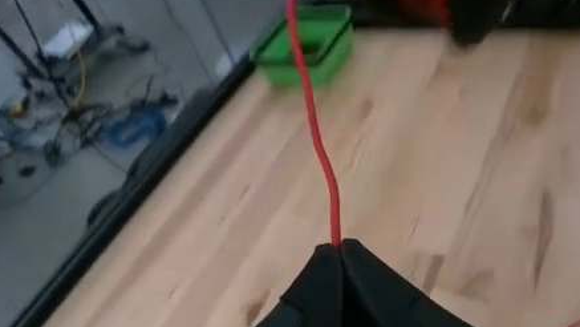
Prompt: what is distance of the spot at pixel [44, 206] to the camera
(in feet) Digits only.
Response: 6.5

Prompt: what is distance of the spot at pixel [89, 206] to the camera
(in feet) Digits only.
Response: 6.1

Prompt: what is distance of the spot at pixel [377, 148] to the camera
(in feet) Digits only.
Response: 1.5

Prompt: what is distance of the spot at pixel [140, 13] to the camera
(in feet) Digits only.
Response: 10.3

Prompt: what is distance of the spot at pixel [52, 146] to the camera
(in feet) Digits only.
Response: 7.4

